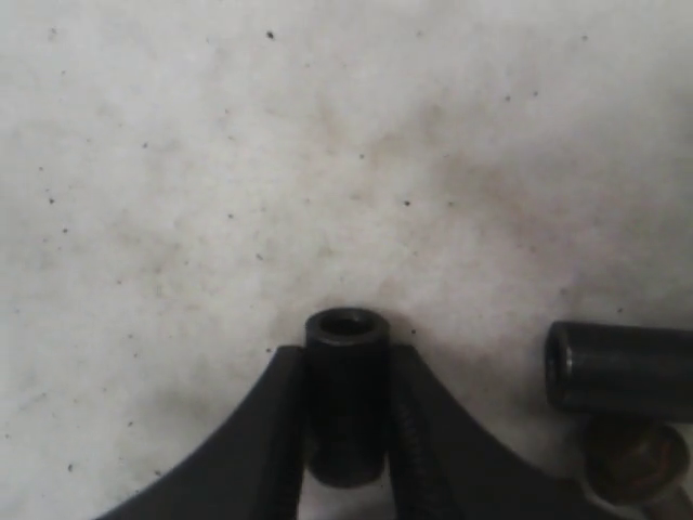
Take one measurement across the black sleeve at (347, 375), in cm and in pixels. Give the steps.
Physical size ≈ 3.6 cm
Edges: (347, 308), (347, 488)
Apparent size = 488 - 308 = 180 px
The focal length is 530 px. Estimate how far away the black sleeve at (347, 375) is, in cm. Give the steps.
Distance from the camera = focal length · physical size / apparent size = 530 · 3.6 / 180 = 10.6 cm
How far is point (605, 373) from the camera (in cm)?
9.8
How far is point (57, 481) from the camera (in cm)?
13.9
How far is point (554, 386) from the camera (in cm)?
10.5
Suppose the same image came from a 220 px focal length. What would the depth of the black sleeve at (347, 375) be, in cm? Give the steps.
Distance from the camera = focal length · physical size / apparent size = 220 · 3.6 / 180 = 4.4 cm
